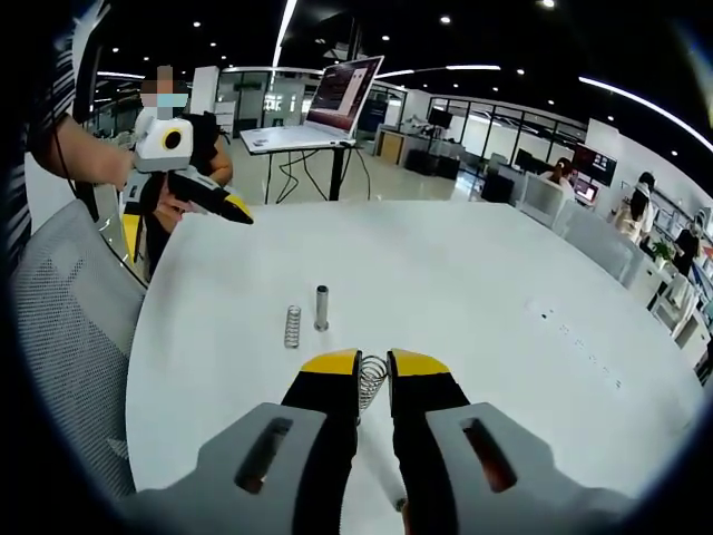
How much distance separates the camera from the spot at pixel x=432, y=215? Answer in cm. Round it.
I'd estimate 71 cm.
So how far away from us is the spot at pixel x=313, y=351 in this picture? Answer in cm. Round it.
Estimated at 23 cm.
Next, the distance between the spot at pixel x=421, y=293 and the spot at pixel x=313, y=351. Answer in cm. Round it.
roughly 20 cm
How far is the spot at pixel x=421, y=293 from where the picture was taken? Answer in cm. Round it.
Depth: 36 cm.
Could you estimate how far the spot at pixel x=197, y=231 is from the camera? Answer in cm. Round it.
Roughly 40 cm.
Hey, which is nearer the camera, the spot at pixel x=546, y=387 or the spot at pixel x=256, y=256?
The spot at pixel x=546, y=387.
